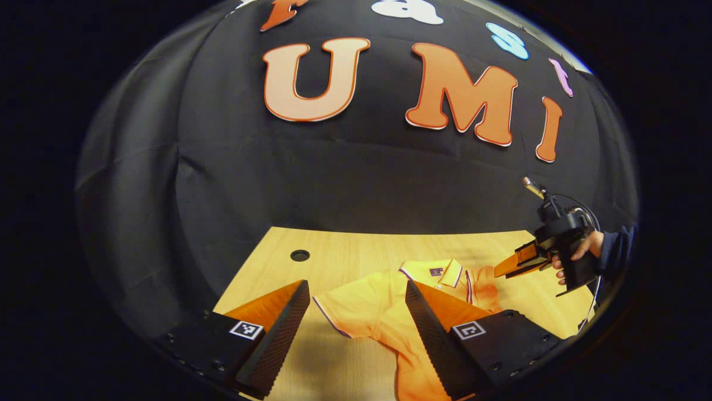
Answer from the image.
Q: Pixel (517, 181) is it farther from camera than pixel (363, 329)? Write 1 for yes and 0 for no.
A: 1
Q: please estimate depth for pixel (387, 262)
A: 0.490 m
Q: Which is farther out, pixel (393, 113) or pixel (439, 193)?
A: pixel (439, 193)
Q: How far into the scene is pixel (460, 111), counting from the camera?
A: 0.433 m
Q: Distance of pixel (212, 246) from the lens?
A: 0.565 m
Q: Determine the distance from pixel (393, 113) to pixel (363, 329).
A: 0.585 m
